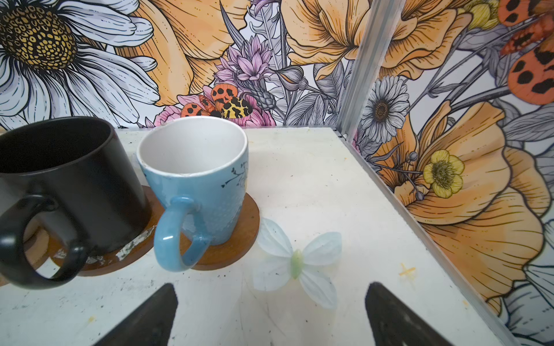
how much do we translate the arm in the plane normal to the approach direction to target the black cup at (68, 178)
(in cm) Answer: Left: 14.2 cm / up: 2.9 cm
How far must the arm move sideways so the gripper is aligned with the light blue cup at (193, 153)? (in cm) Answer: Left: 7.5 cm
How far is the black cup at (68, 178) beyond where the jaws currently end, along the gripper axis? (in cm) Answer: 6.4 cm
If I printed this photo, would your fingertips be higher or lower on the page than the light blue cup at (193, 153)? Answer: Lower
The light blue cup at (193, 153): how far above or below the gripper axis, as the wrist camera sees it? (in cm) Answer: Up: 2.5 cm
